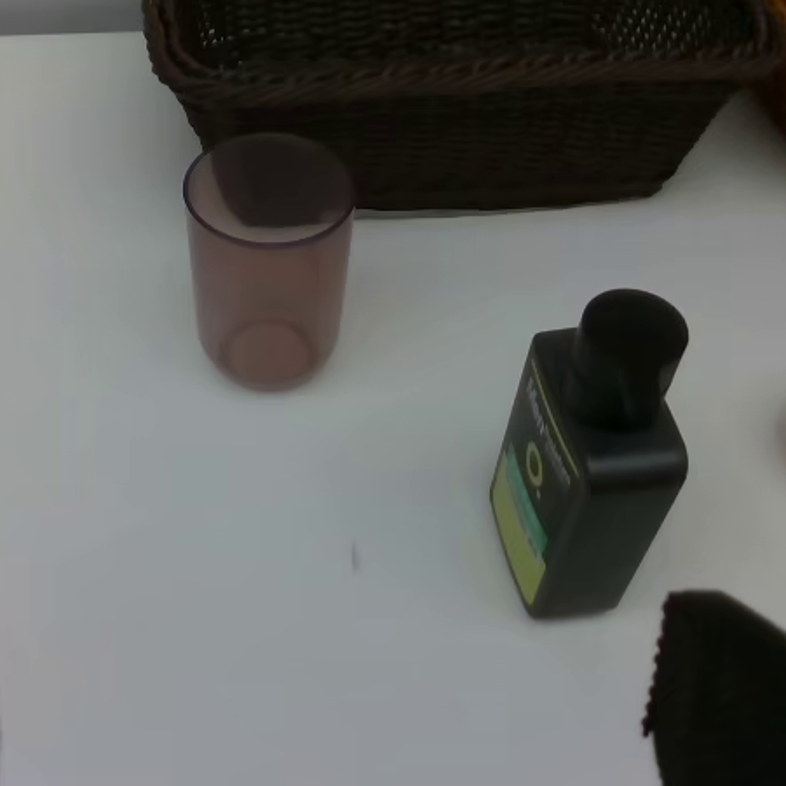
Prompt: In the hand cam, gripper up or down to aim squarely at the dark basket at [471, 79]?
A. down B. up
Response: B.

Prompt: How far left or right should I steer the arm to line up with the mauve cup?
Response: 1.0 centimetres left.

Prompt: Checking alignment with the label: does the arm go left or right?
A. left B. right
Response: B.

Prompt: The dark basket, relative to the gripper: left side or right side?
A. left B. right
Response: B.

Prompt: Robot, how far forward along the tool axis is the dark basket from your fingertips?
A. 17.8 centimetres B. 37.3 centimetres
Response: B.

